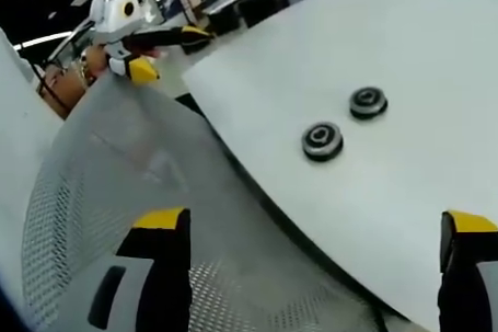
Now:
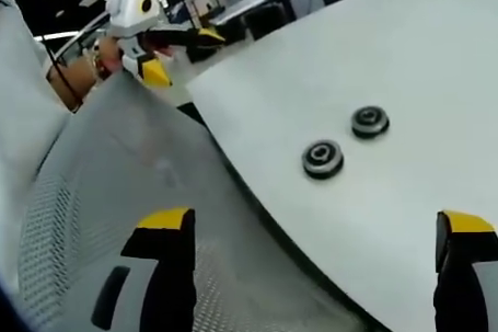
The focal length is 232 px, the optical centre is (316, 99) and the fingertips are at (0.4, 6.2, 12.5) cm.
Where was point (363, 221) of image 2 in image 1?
[365, 204]
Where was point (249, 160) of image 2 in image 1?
[246, 147]
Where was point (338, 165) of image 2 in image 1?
[338, 147]
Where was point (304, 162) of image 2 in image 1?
[304, 145]
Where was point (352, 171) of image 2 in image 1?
[352, 153]
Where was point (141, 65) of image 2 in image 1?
[128, 64]
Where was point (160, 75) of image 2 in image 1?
[148, 71]
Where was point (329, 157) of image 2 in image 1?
[329, 139]
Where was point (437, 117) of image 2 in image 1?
[434, 98]
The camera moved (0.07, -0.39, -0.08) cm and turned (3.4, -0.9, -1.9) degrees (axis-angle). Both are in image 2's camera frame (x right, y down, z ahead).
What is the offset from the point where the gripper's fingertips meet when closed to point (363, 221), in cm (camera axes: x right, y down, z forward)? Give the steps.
In image 1: (365, 204)
Lens distortion: too large to triangulate
Depth ≈ 17.8 cm
Right of the camera ≈ 4.2 cm
Down from the camera ≈ 10.6 cm
Offset = (right, down, depth) - fingertips = (4.2, 10.6, 17.8) - (0.4, 6.2, 12.5) = (3.8, 4.4, 5.3) cm
Is that point where the fingertips would close? no
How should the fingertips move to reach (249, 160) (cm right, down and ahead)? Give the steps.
In image 1: (246, 147)
Lens distortion: small
With the camera's turn undone = (246, 147) rotated by (-3.4, 0.9, 1.9) degrees = (247, 159)
Shift in x = 247 - 249 = -2 px, too small to triangulate
Depth ≈ 27.9 cm
Right of the camera ≈ -8.5 cm
Down from the camera ≈ 7.8 cm
Offset = (right, down, depth) - fingertips = (-8.5, 7.8, 27.9) - (0.4, 6.2, 12.5) = (-8.9, 1.6, 15.4) cm
Is that point where the fingertips would close? no
